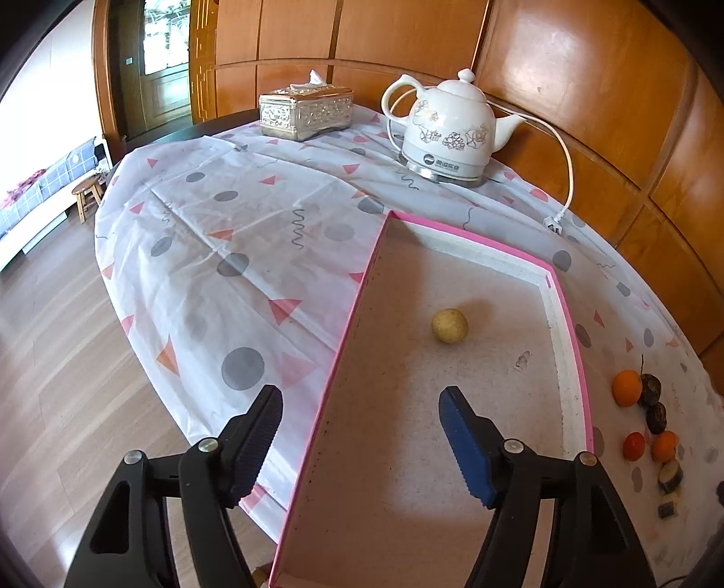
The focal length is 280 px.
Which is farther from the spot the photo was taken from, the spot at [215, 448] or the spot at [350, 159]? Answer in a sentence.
Comparing how far the spot at [215, 448] and the spot at [350, 159] are from the camera, the farther is the spot at [350, 159].
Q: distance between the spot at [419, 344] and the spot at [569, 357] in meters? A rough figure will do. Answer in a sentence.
A straight line from the spot at [419, 344] to the spot at [569, 357] would be 0.14 meters long.
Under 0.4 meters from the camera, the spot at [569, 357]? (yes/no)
Yes
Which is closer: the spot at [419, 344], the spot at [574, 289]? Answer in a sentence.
In the depth comparison of the spot at [419, 344] and the spot at [574, 289], the closer one is the spot at [419, 344].
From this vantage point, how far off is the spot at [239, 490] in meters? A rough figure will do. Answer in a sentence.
The spot at [239, 490] sits 0.06 meters from the camera.
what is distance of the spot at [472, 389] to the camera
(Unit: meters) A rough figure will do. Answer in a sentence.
From where the picture was taken, the spot at [472, 389] is about 0.18 meters away.
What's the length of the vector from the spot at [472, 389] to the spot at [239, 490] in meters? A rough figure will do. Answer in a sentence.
Measured in 3D, the distance from the spot at [472, 389] to the spot at [239, 490] is 0.16 meters.
